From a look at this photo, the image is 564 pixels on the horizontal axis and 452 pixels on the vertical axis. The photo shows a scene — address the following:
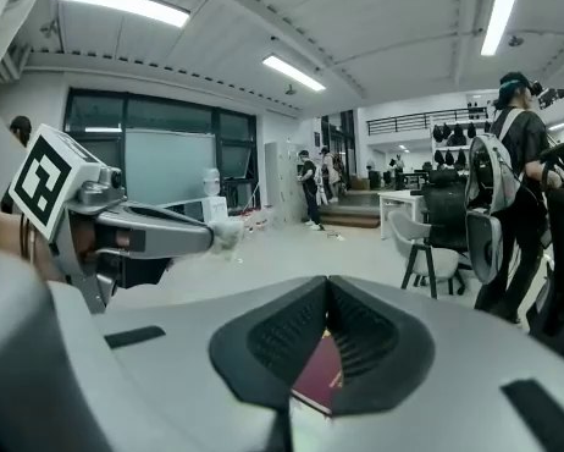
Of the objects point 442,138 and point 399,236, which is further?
point 442,138

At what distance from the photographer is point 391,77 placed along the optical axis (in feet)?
7.279

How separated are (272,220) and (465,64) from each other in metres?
4.691

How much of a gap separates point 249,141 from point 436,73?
13.481 ft

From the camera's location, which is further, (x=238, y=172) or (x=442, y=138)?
(x=238, y=172)

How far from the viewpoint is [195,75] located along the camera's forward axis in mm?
2403

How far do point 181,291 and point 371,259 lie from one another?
7.319 feet

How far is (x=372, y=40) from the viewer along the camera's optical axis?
1406mm

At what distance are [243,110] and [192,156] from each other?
57.45 inches

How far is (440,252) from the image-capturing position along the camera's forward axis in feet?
3.617

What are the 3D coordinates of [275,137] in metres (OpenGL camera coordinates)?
(-0.219, 2.002, -3.947)

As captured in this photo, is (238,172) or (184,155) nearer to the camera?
(184,155)

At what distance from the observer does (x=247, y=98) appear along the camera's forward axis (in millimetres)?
3190

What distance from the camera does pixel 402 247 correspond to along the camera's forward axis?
108.4 cm

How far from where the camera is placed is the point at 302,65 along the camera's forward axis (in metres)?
2.196

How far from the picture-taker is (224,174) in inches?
152.79

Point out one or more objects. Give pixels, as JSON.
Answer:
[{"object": "book", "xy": [319, 373]}]

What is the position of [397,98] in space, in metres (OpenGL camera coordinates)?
(2.218, 2.521, -2.601)
